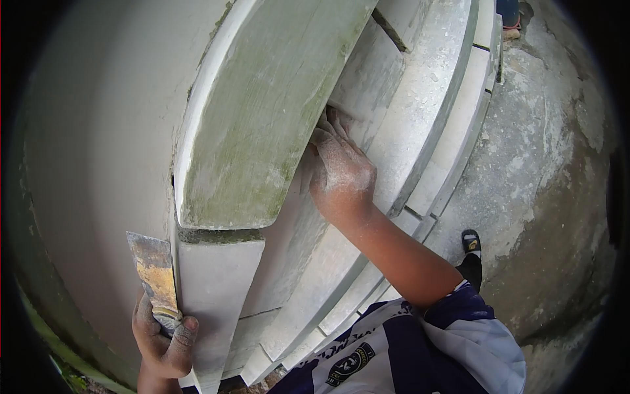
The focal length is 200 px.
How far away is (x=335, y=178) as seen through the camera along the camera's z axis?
0.209 meters

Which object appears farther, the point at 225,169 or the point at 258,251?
the point at 258,251

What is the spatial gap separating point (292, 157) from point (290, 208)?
158mm

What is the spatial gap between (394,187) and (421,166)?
68 millimetres

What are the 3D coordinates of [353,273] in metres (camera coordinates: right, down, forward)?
(0.075, 0.145, 0.369)

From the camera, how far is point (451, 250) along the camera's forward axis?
1007mm

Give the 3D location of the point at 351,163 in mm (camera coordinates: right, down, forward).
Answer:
(37, -36, 206)

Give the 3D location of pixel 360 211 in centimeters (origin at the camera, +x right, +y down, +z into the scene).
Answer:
(5.2, 1.6, 23.0)

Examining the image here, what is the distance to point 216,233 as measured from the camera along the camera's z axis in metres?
0.144

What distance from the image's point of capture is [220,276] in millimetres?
153

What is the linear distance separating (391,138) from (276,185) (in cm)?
23.7

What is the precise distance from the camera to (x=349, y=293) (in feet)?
2.135

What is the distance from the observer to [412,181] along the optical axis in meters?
0.309

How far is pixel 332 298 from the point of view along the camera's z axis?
39.1cm

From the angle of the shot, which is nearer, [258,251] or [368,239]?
[258,251]

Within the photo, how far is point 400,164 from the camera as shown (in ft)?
0.950

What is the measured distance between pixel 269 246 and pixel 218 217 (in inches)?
7.46

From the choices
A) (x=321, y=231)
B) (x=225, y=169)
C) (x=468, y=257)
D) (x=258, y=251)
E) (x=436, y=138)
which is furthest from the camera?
(x=468, y=257)

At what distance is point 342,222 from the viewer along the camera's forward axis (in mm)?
238

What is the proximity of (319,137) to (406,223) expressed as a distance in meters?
0.440

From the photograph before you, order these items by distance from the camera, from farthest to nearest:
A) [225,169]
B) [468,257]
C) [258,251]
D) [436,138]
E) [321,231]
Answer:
[468,257] > [321,231] > [436,138] > [258,251] > [225,169]

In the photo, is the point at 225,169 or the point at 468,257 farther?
the point at 468,257

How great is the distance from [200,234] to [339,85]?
8.85 inches
